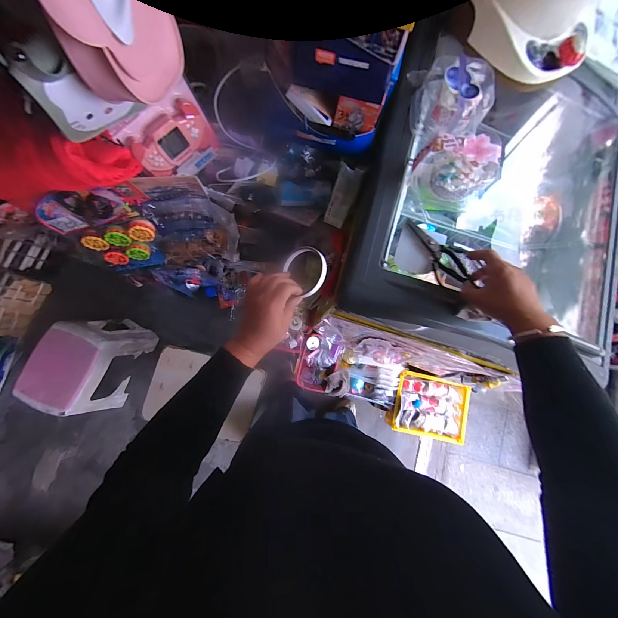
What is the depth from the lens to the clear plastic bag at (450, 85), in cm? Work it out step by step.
Edge pixels: (447, 39), (447, 134)
True size parallel to the image plane ≈ 17.5 cm
Size in the image = 134 - 39 = 95 px
Focal length ≈ 260 px
Depth = focal length × true size / size in the image = 260 × 17.5 / 95 = 47.9 cm
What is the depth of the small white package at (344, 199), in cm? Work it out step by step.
Edge pixels: (352, 168), (333, 227)
True size parallel to the image plane ≈ 13.6 cm
Size in the image = √((352 - 333)² + (227 - 168)²) = 62 px
Depth = focal length × true size / size in the image = 260 × 13.6 / 62 = 57.0 cm
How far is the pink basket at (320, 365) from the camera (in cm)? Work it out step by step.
Edge pixels: (325, 337), (307, 390)
True size parallel to the image plane ≈ 21.9 cm
Size in the image = √((325 - 307)² + (390 - 337)²) = 56 px
Depth = focal length × true size / size in the image = 260 × 21.9 / 56 = 101.7 cm
